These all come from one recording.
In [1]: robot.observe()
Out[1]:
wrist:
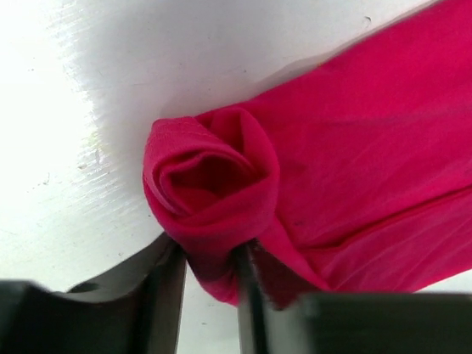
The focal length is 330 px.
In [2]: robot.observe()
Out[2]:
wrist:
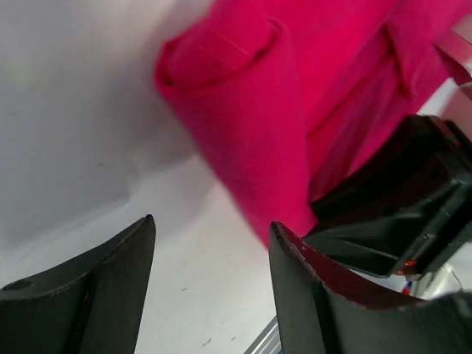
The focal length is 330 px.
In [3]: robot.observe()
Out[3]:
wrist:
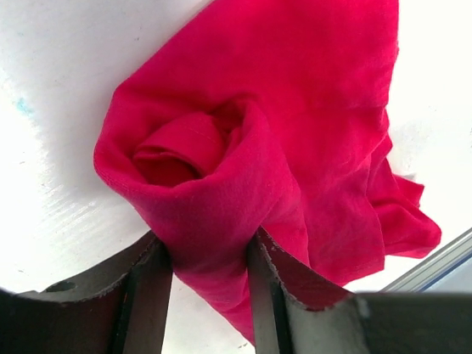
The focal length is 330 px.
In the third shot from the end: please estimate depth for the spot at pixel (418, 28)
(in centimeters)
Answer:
12.7
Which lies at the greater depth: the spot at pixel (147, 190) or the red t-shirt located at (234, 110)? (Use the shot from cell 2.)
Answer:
spot at pixel (147, 190)
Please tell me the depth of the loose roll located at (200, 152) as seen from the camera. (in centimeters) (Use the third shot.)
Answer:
13.0
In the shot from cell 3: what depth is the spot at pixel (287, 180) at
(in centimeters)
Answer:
14.9
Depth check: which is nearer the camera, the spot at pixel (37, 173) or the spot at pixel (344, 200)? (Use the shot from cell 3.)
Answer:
spot at pixel (37, 173)
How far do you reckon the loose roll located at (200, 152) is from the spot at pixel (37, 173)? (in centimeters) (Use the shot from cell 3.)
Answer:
6.6
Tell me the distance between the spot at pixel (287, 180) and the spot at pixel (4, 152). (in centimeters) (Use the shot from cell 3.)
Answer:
11.3
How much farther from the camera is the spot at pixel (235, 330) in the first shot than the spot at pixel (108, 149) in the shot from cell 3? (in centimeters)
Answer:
12.7
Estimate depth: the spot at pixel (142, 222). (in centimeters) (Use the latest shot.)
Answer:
16.7
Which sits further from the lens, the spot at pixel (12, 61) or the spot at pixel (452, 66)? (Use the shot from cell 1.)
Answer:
spot at pixel (452, 66)
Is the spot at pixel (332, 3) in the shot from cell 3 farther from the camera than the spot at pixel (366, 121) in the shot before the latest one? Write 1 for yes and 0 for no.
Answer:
0
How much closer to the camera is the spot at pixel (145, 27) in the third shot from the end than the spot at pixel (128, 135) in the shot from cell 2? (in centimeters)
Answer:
4.1
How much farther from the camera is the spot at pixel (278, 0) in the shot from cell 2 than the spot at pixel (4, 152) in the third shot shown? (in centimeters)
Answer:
4.5
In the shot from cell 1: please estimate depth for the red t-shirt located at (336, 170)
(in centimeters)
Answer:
15.8
